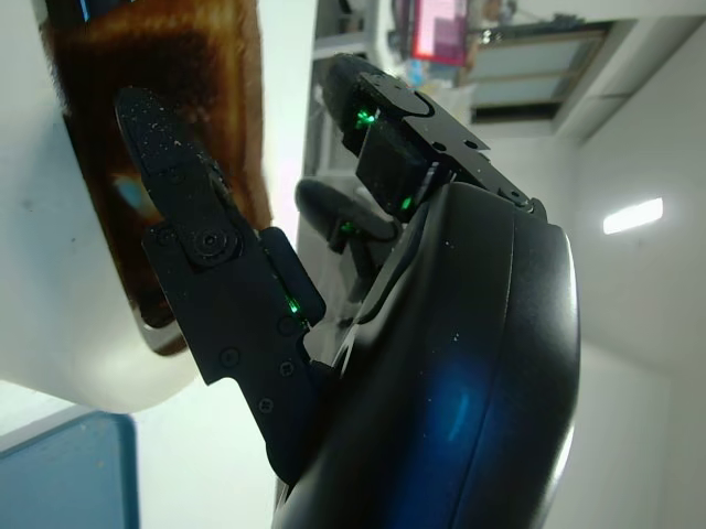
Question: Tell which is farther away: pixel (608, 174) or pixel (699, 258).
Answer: Pixel (608, 174) lies farther out.

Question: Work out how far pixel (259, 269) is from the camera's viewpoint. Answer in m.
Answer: That's 0.07 metres.

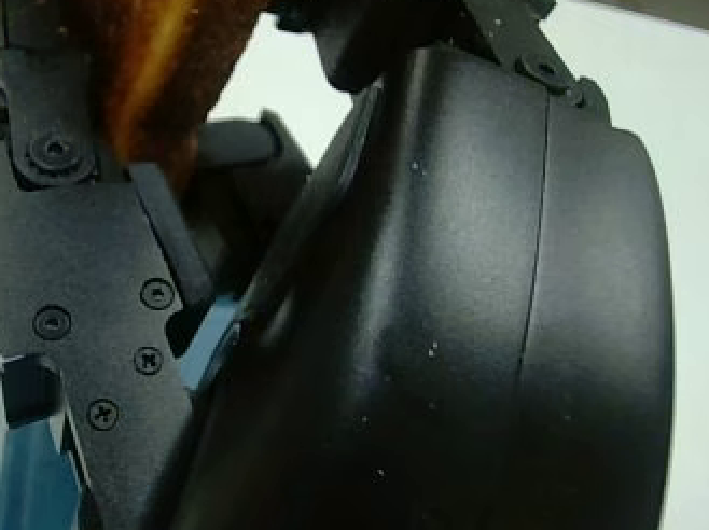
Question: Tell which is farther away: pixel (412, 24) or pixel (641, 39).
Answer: Pixel (641, 39) lies farther out.

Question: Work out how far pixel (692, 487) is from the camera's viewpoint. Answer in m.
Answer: That's 0.31 metres.

